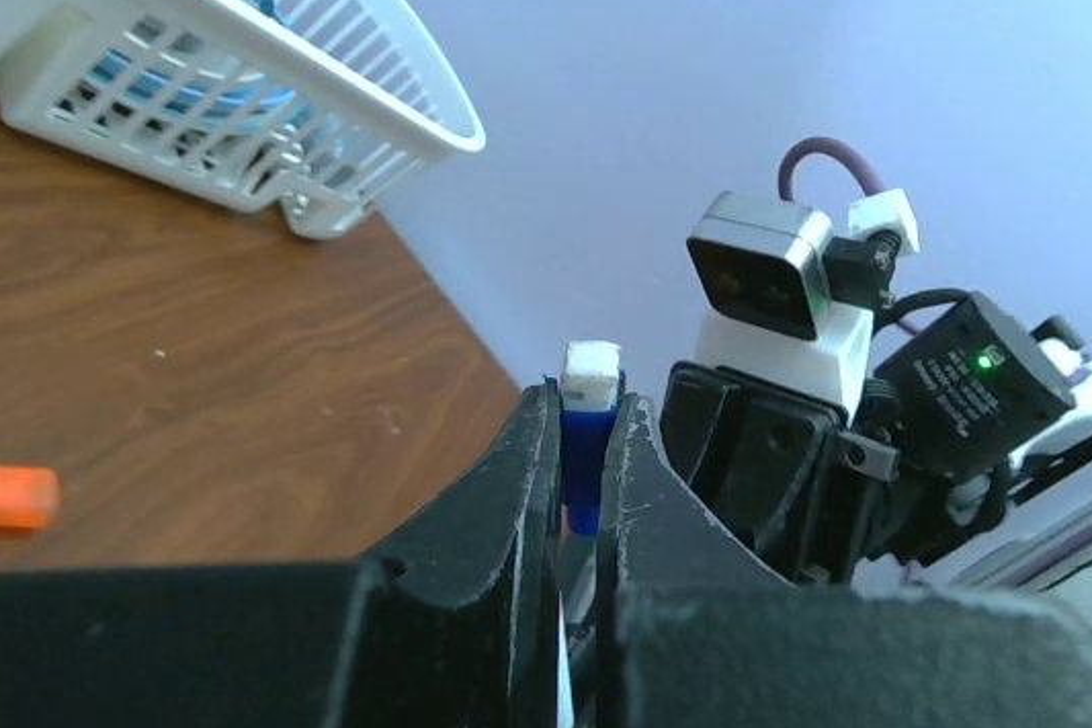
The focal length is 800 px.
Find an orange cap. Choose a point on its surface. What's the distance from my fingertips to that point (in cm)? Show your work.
Where the fingertips would meet: pixel (589, 409), depth ≈ 14.8 cm
Orange cap: pixel (13, 497), depth ≈ 32.8 cm
Ahead = object depth - fingertip depth = 32.8 - 14.8 = 18.0 cm
Right of the fingertips ≈ -24.9 cm
Down from the fingertips ≈ 6.7 cm
Distance = √(ahead² + right² + down²) = √(18.0² + (-24.9)² + 6.7²) = 31.4 cm
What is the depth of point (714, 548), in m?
0.079
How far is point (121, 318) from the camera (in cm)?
45.2
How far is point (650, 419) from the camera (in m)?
0.125
